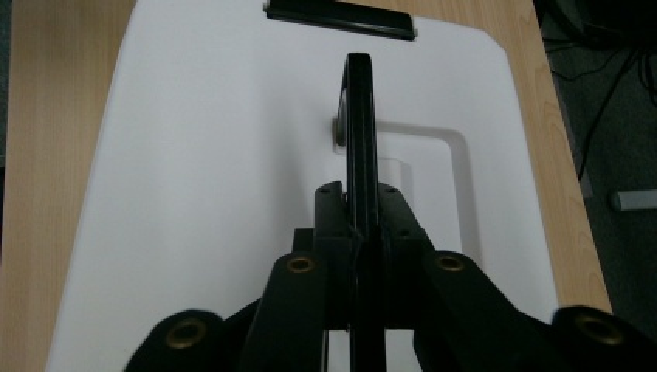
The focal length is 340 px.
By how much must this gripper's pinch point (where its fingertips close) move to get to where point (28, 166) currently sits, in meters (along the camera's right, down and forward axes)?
(-0.286, -0.024, 0.197)

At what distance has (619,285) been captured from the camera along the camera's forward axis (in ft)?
3.69

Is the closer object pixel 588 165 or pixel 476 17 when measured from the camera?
pixel 476 17

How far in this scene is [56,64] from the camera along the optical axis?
330 millimetres

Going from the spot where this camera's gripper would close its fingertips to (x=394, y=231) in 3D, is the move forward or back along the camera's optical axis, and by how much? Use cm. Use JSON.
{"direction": "back", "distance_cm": 3.3}

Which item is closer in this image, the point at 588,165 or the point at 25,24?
the point at 25,24

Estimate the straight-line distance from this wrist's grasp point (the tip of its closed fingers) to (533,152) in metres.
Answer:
0.38

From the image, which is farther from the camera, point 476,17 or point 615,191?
point 615,191

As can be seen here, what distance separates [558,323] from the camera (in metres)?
0.06

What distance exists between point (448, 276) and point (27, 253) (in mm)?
373

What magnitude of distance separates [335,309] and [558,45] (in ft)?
5.18

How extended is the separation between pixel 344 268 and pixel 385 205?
0.95 inches

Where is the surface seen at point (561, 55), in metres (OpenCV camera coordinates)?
(0.883, -0.494, 1.262)

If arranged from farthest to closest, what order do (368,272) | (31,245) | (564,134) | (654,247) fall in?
(654,247)
(564,134)
(31,245)
(368,272)

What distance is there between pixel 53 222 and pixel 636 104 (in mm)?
1760

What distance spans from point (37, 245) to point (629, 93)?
1771 mm

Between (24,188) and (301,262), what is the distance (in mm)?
358

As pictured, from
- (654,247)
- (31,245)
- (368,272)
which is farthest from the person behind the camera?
(654,247)

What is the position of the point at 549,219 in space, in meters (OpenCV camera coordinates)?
(0.255, 0.039, 0.386)

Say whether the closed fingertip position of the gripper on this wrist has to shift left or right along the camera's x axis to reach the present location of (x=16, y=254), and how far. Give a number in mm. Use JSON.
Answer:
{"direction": "left", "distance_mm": 283}

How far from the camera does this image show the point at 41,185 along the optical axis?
30.8 centimetres

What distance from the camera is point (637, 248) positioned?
1.16 m

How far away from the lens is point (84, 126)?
323 mm

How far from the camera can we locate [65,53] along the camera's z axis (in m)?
0.33

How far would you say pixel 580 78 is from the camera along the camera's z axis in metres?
1.25

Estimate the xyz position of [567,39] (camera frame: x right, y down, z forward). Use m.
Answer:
(0.922, -0.561, 1.283)

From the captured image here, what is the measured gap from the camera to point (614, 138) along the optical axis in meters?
1.23
